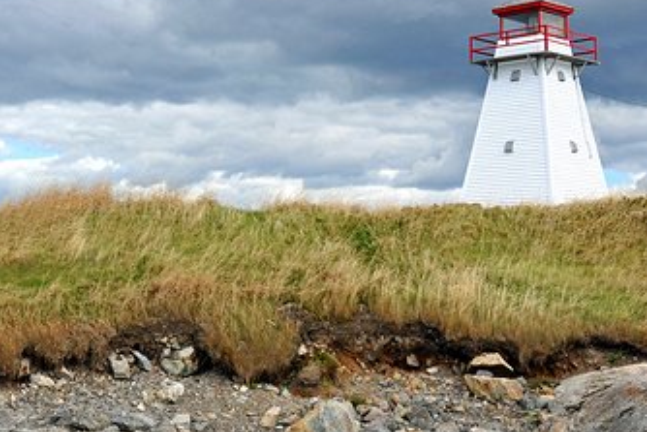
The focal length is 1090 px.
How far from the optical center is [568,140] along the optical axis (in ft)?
161

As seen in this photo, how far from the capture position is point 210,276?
22.3 m

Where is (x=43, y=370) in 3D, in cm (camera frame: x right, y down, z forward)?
(-513, 285, 1963)

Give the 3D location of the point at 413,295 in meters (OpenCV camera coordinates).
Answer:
(1.83, 1.63, 22.53)

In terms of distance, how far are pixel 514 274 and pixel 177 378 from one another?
8.77m

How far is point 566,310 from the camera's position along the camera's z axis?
22880 mm

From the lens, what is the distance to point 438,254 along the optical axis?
26.2 m

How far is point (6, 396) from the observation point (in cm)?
1864

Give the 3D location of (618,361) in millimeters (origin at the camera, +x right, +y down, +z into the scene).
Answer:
(5824, 2885, 22091)

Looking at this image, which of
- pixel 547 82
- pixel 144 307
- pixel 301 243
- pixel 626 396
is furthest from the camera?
pixel 547 82

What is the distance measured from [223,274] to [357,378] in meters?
3.85

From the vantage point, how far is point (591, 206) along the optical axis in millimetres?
32880

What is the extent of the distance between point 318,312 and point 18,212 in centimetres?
944

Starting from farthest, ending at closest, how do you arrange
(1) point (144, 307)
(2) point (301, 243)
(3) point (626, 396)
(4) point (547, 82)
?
1. (4) point (547, 82)
2. (2) point (301, 243)
3. (1) point (144, 307)
4. (3) point (626, 396)

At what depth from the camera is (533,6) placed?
166ft

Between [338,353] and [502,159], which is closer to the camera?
[338,353]

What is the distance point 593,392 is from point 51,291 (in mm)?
10452

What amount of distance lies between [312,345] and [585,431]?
582 cm

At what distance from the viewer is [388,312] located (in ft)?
72.3

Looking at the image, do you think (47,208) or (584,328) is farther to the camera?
(47,208)

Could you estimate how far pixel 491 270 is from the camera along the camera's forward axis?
82.6 ft

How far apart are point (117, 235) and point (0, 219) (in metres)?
3.44

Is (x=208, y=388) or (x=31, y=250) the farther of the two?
(x=31, y=250)
